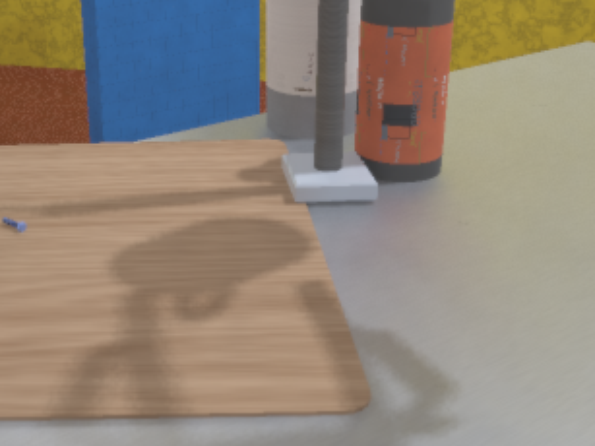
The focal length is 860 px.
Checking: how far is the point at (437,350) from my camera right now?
18.5in
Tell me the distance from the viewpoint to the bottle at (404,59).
25.4in
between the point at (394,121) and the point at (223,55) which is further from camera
the point at (223,55)
